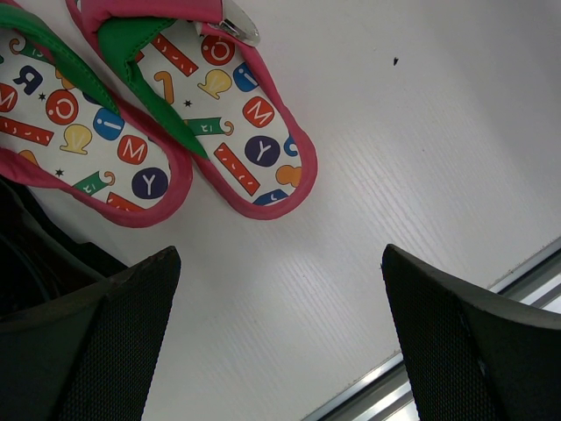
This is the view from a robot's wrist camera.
How far does point (x=524, y=357) lie from the point of view of this shot? [mm] A rough figure will do.
62
camera distance: point (x=205, y=346) less than point (x=23, y=121)? True or false?
False.
What distance is point (x=470, y=28) from the camera at? [mm] A rough figure will do.
309
Which has more distance from the camera: point (x=455, y=408) or point (x=466, y=259)?
point (x=466, y=259)
Calculate the distance from point (x=470, y=28) to point (x=466, y=259). [mm] A rough figure will do.
211
Is the gap between the camera and point (x=437, y=253) smaller than 600 millimetres? True or false?
True.
How distant is point (x=437, y=253) from point (x=524, y=357)? [mm] A rough figure will do.
271
